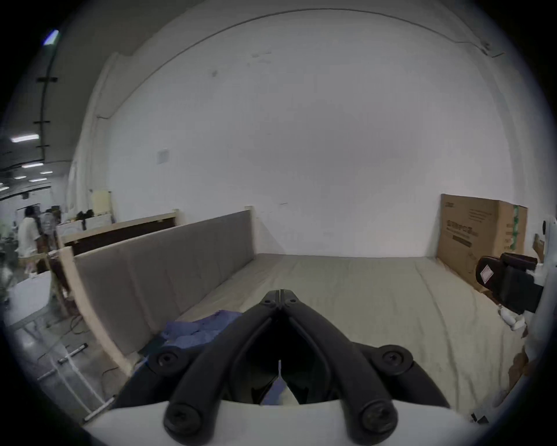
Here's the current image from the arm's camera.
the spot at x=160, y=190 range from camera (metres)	1.50
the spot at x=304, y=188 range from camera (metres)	1.13
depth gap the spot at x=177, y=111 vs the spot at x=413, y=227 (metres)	0.31
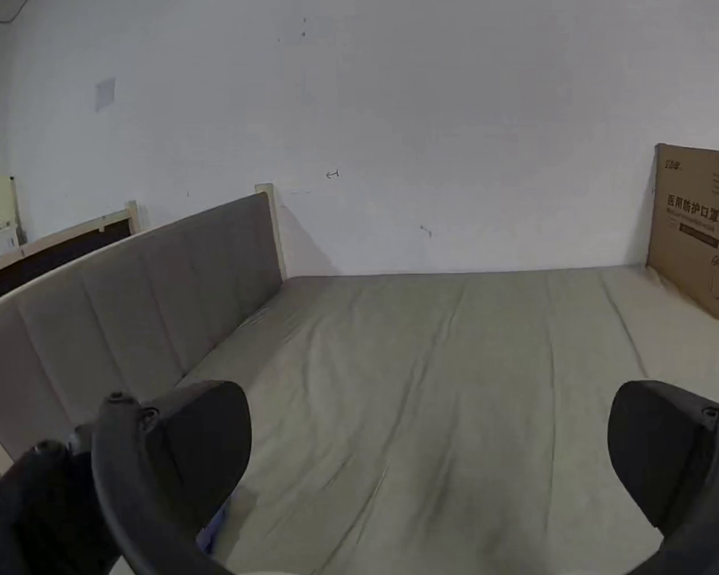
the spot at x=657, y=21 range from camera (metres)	0.52
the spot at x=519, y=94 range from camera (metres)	0.84
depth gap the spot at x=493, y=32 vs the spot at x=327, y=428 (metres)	0.19
